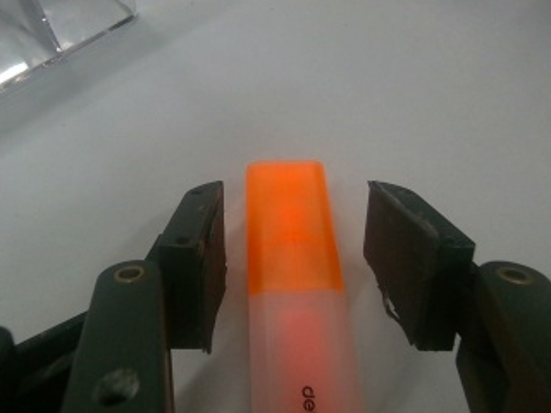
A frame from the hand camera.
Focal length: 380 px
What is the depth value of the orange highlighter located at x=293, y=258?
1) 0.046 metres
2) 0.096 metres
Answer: 2) 0.096 metres
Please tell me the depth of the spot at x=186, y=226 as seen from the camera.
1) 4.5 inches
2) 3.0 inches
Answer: 2) 3.0 inches
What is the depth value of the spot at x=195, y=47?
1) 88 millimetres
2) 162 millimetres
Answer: 2) 162 millimetres
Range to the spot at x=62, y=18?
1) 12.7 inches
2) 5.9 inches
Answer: 2) 5.9 inches
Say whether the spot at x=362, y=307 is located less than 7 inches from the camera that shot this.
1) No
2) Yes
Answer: 2) Yes
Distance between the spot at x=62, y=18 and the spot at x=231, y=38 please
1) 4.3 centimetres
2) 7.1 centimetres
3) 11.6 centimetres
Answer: 2) 7.1 centimetres
